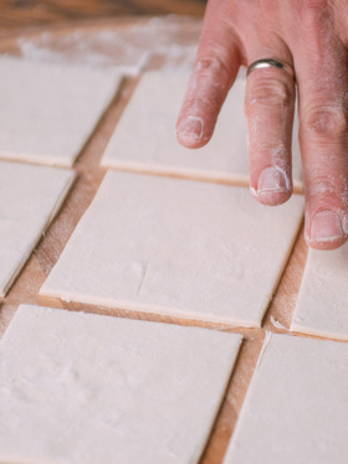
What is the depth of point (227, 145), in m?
1.072
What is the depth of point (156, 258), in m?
0.997
